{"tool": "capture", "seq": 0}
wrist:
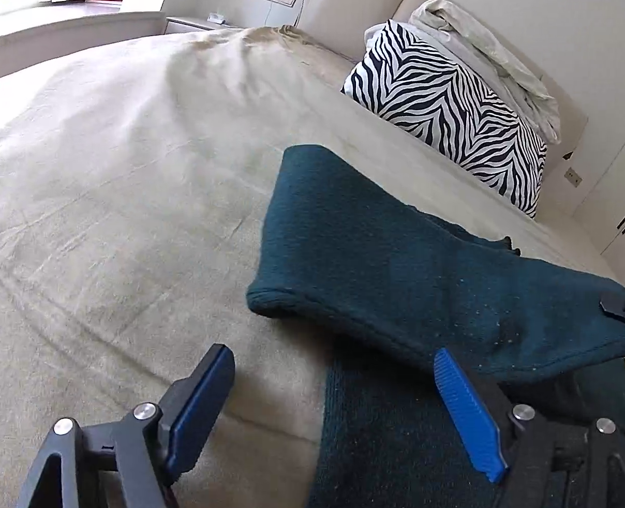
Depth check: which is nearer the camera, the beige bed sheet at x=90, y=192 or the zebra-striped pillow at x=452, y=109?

beige bed sheet

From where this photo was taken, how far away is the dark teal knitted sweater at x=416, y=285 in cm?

16.4

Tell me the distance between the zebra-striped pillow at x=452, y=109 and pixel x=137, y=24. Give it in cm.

156.7

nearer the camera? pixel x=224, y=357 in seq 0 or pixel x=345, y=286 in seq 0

pixel x=224, y=357 in seq 0

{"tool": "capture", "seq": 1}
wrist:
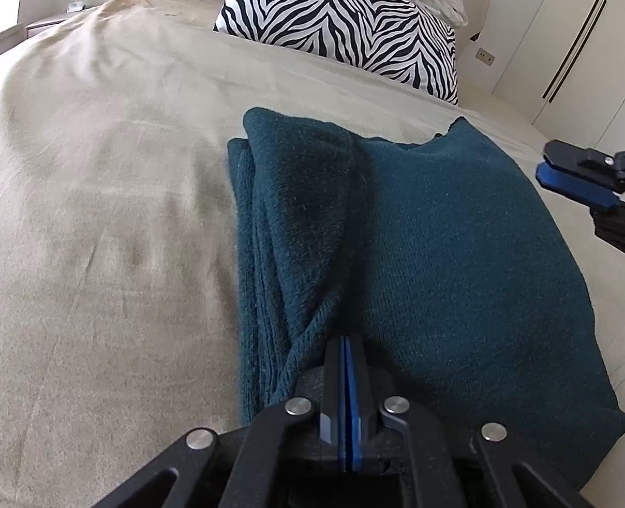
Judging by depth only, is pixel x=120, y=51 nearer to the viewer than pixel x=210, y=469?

No

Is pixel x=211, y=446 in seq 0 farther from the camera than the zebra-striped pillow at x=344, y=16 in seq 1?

No

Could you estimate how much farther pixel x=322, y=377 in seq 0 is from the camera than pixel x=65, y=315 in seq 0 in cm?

4.0

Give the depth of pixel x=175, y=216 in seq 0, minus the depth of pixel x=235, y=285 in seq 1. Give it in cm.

3.4

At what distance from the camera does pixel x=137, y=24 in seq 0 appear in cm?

111.4

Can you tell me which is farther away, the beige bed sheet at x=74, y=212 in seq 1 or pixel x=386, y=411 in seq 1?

beige bed sheet at x=74, y=212 in seq 1

